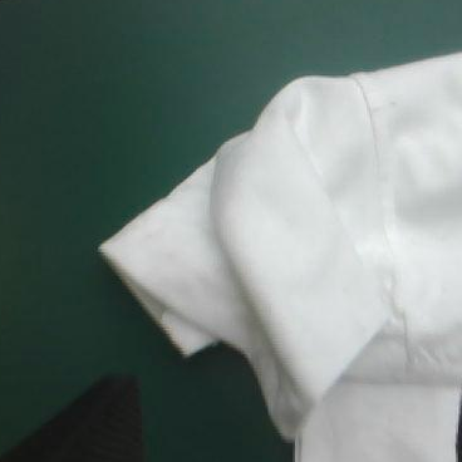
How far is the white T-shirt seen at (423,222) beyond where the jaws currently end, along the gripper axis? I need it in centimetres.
13.9

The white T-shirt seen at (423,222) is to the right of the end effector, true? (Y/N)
Y

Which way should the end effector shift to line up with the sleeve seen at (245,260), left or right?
left

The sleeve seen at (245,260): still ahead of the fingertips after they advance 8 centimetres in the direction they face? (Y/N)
Y

